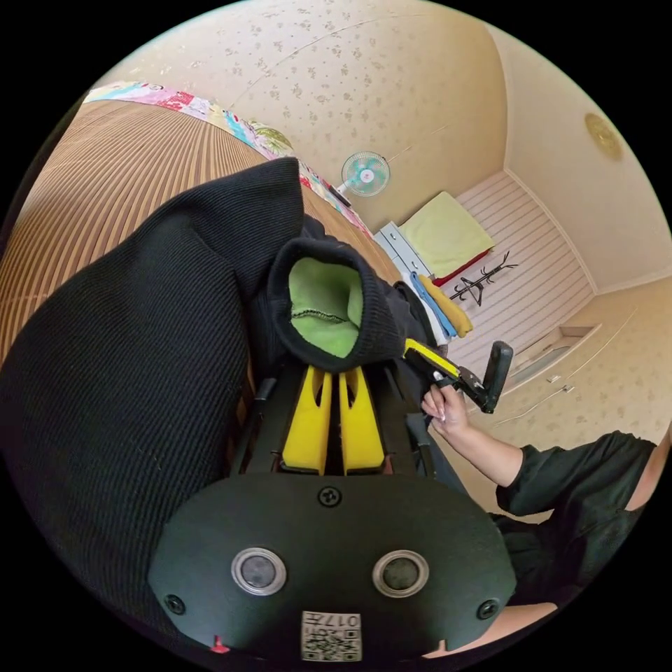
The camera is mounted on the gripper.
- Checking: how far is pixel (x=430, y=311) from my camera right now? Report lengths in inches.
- Estimated at 30.3 inches.
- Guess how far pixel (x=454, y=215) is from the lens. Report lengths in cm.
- Around 182.7 centimetres.
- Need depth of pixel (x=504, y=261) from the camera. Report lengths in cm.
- I'd estimate 179.2 centimetres.
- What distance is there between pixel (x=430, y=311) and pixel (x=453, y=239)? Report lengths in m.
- Somewhere around 1.836 metres.
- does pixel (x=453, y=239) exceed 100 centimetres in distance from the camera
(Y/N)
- Y
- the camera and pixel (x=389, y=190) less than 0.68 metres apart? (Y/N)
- N
